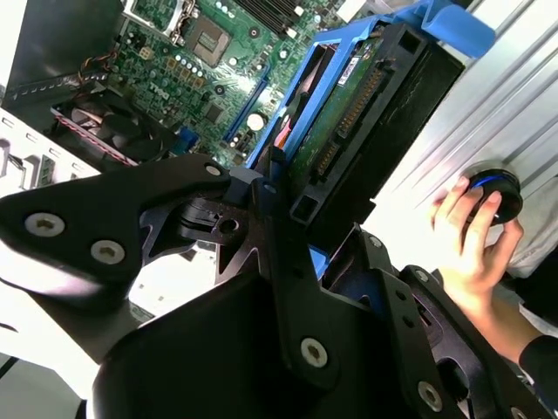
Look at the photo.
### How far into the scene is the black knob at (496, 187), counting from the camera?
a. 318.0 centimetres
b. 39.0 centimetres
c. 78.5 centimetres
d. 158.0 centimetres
b. 39.0 centimetres

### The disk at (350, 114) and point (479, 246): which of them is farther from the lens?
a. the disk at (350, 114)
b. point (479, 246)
b. point (479, 246)

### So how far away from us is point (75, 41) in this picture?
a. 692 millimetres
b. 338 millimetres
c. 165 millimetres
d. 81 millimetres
b. 338 millimetres

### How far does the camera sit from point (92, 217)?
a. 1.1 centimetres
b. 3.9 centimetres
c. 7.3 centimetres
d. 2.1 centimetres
c. 7.3 centimetres

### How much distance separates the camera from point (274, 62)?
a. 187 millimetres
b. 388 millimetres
b. 388 millimetres

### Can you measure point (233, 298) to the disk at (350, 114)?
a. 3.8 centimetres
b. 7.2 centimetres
b. 7.2 centimetres

